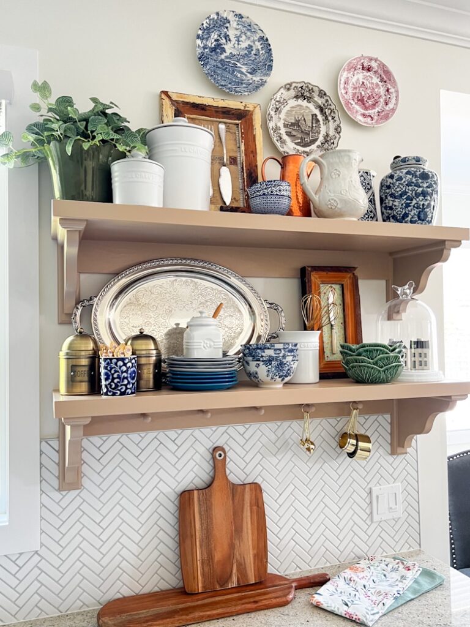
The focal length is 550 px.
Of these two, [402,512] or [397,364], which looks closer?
[397,364]

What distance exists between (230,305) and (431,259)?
21.1 inches

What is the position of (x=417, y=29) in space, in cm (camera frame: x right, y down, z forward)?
(54, -84, 164)

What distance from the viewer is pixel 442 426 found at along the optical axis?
5.37ft

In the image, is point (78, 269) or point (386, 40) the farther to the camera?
point (386, 40)

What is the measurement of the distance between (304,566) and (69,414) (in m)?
0.82

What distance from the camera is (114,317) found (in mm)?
1280

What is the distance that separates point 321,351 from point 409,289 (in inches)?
11.2

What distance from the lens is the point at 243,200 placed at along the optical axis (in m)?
1.39

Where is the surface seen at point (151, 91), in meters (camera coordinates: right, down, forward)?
(-0.21, -0.55, 1.37)

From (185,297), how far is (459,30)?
1193mm

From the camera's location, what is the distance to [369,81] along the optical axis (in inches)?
61.8

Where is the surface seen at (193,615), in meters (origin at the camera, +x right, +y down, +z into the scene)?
(-0.09, 0.65, 1.19)

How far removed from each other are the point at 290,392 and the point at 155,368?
297 millimetres

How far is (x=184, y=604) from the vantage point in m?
1.25

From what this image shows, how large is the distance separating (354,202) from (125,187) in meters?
0.55

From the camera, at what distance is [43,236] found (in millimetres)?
1278

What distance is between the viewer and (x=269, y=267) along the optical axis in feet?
4.76

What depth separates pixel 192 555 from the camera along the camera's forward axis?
131 cm

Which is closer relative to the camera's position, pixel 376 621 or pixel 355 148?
pixel 376 621

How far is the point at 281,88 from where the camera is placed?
1.47 m
